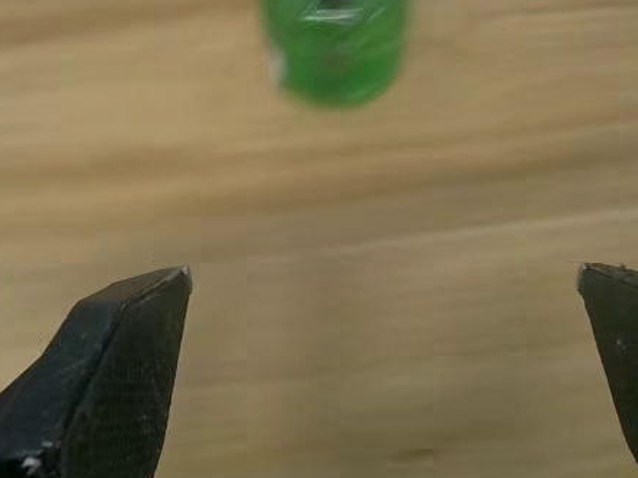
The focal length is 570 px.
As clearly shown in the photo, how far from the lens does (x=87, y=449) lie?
62mm

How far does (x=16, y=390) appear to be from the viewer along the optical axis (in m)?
0.064

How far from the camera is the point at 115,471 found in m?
0.068

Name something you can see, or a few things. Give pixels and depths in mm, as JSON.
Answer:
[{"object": "bottle", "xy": [337, 22], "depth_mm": 155}]

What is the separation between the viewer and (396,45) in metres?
0.171

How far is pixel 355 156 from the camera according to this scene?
0.178 meters

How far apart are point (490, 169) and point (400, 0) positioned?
2.23 inches

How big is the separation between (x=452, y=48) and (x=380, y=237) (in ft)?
0.269

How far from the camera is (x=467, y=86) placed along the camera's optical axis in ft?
0.629

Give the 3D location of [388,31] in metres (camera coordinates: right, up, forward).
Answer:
(0.020, 0.060, 0.164)

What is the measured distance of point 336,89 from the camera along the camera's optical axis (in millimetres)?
174

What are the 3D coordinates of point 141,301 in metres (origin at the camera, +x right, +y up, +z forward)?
(-0.024, -0.009, 0.080)

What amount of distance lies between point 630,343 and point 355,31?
111mm

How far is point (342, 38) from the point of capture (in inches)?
6.27
